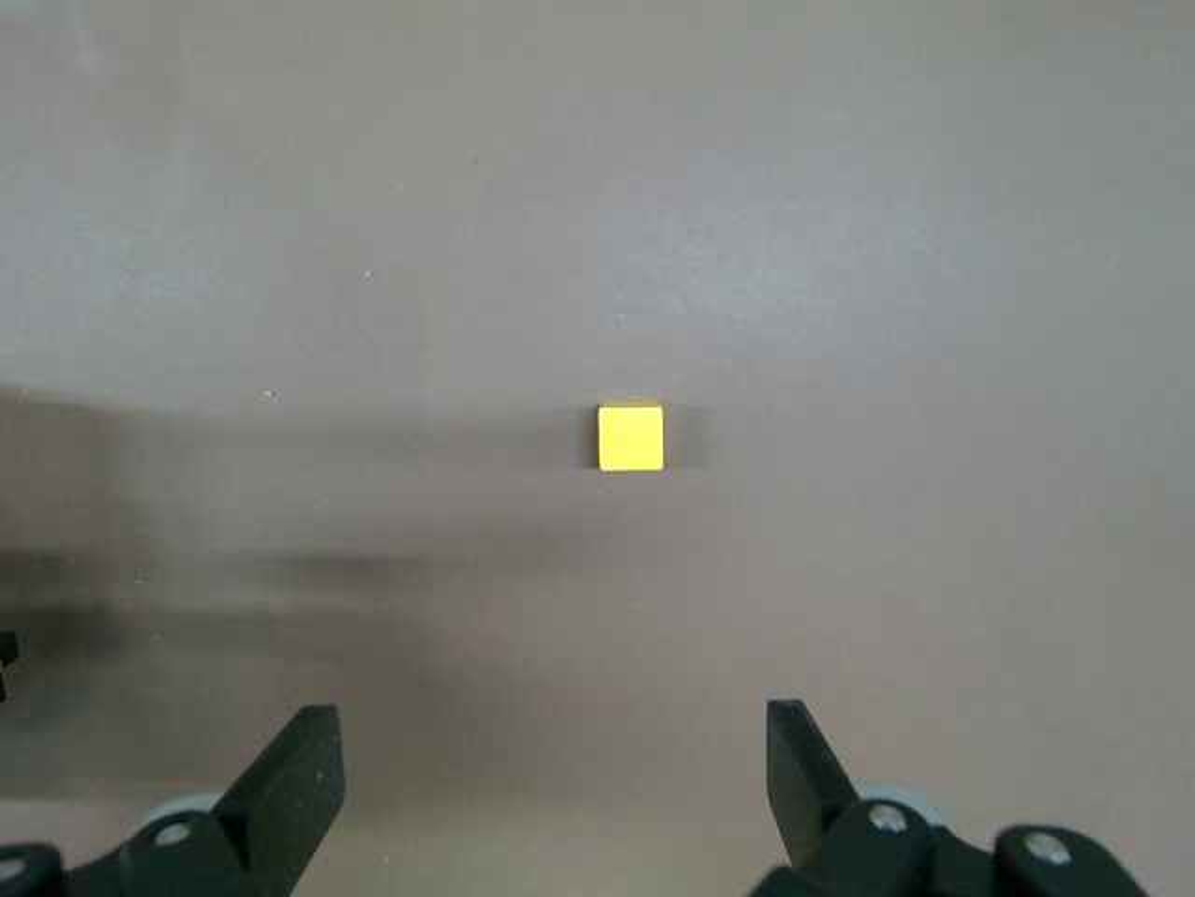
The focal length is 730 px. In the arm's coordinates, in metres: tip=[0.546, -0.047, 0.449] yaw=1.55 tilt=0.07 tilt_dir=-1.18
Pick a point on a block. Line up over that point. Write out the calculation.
Block: at (628, 425)
Going straight down, the gripper lands at: (616, 452)
Gap right in the image ≈ 0.010 m
Gap up in the image ≈ 0.021 m
Image right, in the arm's axes = (cos(yaw), sin(yaw)) = (cos(1.55), sin(1.55)) = (0.021, 1.000)
Image up, in the arm's axes = (-sin(yaw), cos(yaw)) = (-1.000, 0.021)
Move = gap right * image right + gap up * image up = 0.010 * (0.021, 1.000) + 0.021 * (-1.000, 0.021) = (-0.021, 0.010) m
Goal = tip + move = (0.546, -0.047) + (-0.021, 0.010) = (0.525, -0.037) m
Distance to move = sqrt((-0.021)^2 + 0.010^2) = 0.023 m
Lined up before the move (within 0.02 m)? 0.023 >= 0.02, so no
